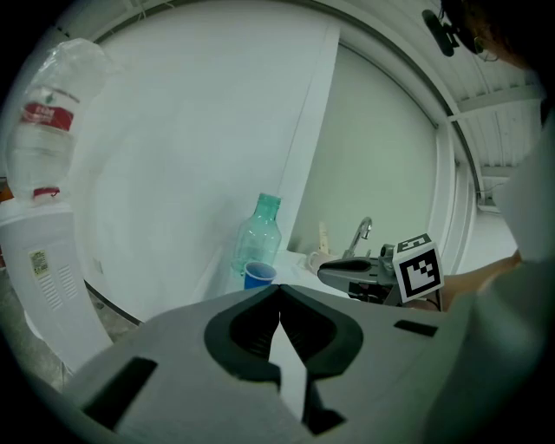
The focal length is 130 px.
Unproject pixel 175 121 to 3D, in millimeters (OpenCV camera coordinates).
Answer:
(-408, -395, 366)

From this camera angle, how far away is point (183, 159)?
1.317 feet

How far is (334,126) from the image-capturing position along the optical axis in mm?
619

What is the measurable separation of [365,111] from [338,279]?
107.3 cm

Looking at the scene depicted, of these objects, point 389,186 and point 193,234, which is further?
point 389,186

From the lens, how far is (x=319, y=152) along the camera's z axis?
0.627 meters

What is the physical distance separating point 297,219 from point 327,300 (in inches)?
23.09

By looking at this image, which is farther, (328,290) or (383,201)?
(383,201)

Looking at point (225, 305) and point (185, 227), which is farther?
point (185, 227)

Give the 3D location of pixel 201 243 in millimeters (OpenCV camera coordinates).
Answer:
(-297, 87, 463)

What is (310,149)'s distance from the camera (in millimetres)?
461

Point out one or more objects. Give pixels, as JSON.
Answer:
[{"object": "cup", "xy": [257, 274]}]

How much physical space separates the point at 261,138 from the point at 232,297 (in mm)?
499

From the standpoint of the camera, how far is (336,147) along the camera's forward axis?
0.638 metres

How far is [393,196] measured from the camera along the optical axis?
0.747 metres

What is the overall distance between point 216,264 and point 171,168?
0.402 metres

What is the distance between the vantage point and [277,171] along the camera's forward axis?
459 millimetres

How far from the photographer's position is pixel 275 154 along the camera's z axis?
0.448 metres
